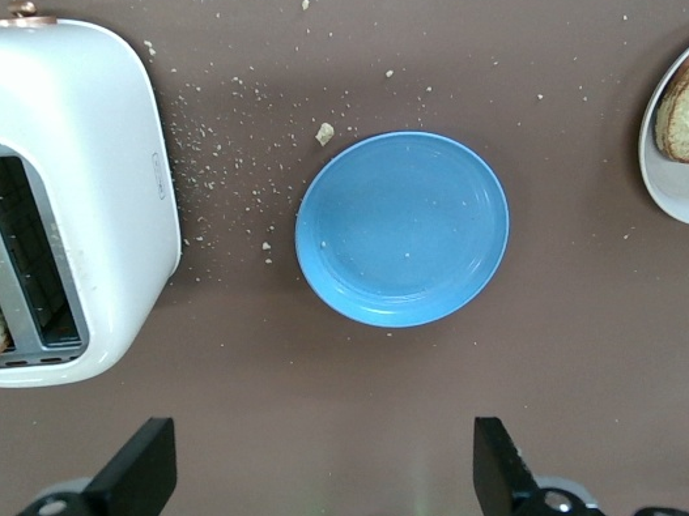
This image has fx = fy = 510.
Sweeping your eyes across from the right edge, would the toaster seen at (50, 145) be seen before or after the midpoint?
after
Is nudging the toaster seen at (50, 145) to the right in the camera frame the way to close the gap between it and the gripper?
yes
